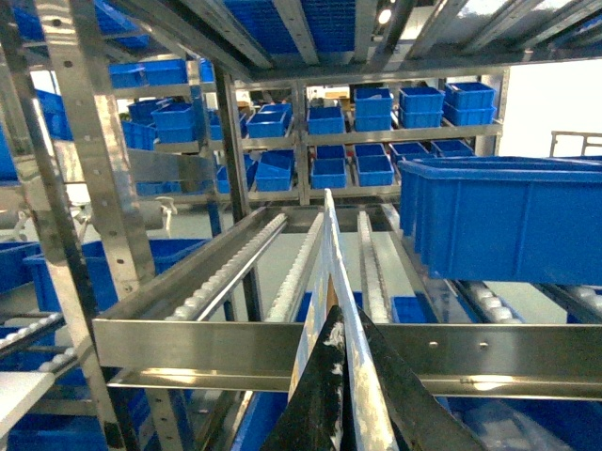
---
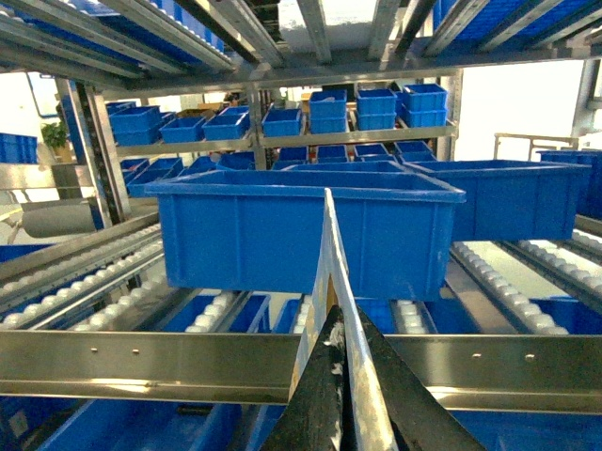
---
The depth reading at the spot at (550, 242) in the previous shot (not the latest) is 568 mm.
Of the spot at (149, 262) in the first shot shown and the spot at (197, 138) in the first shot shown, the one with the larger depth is the spot at (197, 138) in the first shot shown.
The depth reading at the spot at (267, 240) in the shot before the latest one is 1057 mm.
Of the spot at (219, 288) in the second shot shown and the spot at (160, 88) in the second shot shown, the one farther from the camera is the spot at (160, 88) in the second shot shown.
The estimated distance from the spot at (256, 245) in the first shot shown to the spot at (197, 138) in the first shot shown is 421 mm.
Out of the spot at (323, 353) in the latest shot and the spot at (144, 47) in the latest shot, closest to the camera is the spot at (323, 353) in the latest shot.
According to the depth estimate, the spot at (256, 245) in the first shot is 999 mm from the camera.
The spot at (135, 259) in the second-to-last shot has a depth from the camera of 638 mm.
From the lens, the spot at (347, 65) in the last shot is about 1145 mm away.
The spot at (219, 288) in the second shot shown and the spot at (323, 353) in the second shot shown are 580 mm apart.
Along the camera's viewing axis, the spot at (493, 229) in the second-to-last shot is 575 mm out.
